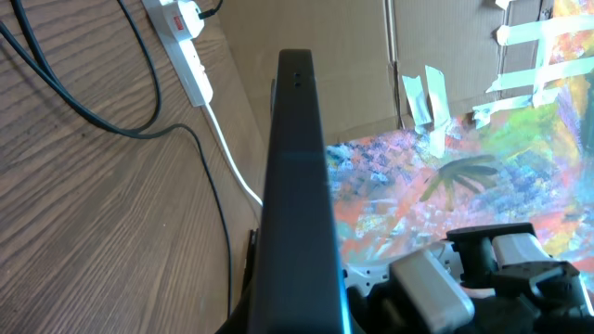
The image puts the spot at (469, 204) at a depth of 113.3cm.
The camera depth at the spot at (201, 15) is 43.7cm.
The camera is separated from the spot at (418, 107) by 95.0cm.
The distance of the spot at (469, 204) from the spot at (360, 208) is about 40.7cm.
